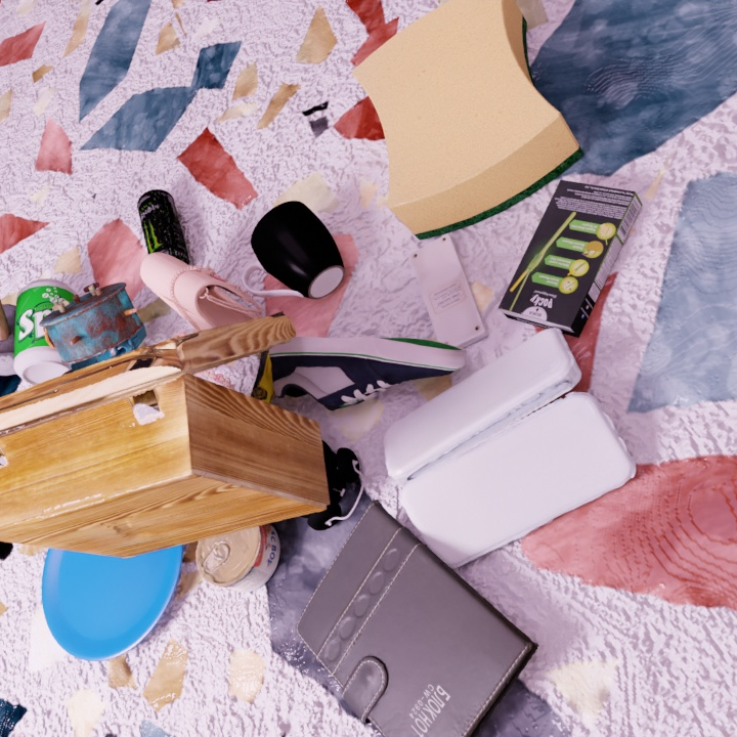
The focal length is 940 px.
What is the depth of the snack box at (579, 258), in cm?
92.4
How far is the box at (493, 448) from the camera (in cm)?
87.8
